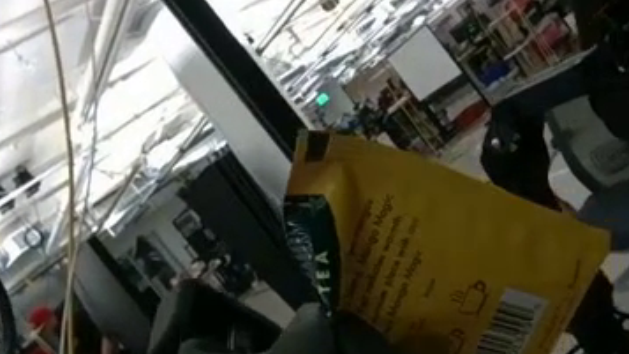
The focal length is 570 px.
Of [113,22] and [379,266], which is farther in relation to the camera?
[113,22]

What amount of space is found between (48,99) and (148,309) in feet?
12.272

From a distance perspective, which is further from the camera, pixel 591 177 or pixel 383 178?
pixel 591 177

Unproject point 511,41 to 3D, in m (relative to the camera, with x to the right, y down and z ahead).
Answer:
(1.771, -1.208, 5.383)

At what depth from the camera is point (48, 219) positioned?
4.748 meters

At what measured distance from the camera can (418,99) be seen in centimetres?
533.4

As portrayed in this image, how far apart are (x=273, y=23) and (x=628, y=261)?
3.328 meters

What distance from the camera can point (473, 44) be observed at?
17.575 feet

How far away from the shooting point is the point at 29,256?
465.9cm

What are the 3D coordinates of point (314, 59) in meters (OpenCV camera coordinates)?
(-0.009, -1.004, 5.059)

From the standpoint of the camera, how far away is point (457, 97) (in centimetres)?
532.7

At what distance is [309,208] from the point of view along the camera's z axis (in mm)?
104

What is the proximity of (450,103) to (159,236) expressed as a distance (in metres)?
2.844

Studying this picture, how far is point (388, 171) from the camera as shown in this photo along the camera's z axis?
108mm

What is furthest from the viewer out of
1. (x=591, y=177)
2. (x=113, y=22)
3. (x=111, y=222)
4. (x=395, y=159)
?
(x=111, y=222)

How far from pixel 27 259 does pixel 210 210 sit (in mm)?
1885

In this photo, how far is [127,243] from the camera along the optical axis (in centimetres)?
470.8

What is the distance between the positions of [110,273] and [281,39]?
4.357 m

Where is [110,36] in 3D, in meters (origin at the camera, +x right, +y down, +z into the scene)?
(-1.396, -0.952, 3.922)

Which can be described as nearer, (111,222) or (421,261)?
(421,261)

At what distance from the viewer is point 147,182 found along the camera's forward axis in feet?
15.575

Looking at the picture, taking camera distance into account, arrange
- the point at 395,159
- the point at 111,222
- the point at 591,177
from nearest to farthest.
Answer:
the point at 395,159 < the point at 591,177 < the point at 111,222

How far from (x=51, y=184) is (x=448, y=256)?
5155mm
